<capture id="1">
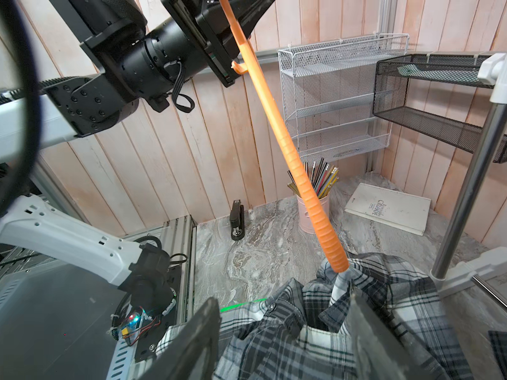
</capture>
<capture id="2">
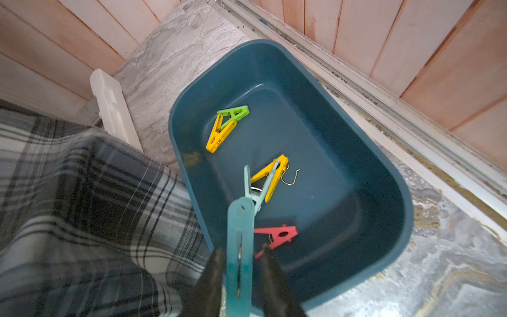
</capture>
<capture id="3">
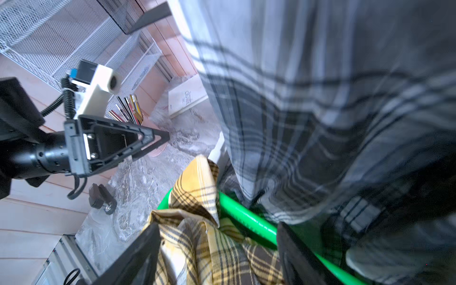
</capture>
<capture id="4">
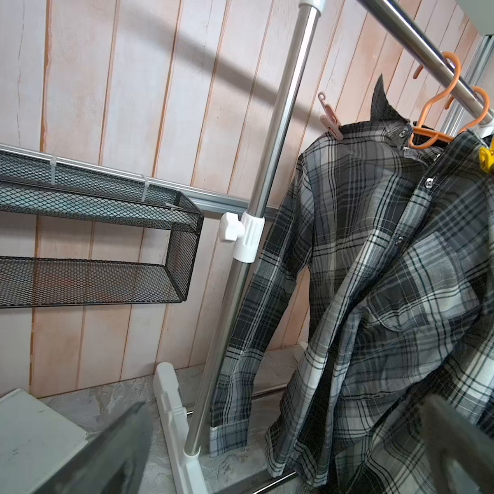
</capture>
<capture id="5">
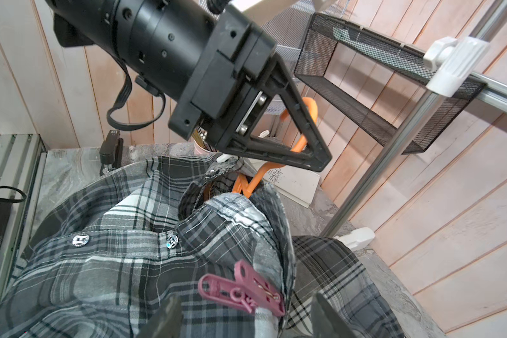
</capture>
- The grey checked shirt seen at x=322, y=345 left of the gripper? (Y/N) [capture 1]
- N
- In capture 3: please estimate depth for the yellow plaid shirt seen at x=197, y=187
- 27 centimeters
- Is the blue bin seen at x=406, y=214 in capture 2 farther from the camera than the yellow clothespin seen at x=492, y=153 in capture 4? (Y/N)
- N
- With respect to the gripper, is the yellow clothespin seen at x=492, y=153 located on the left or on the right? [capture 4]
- right
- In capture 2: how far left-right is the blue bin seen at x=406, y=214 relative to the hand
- 11 centimeters to the right
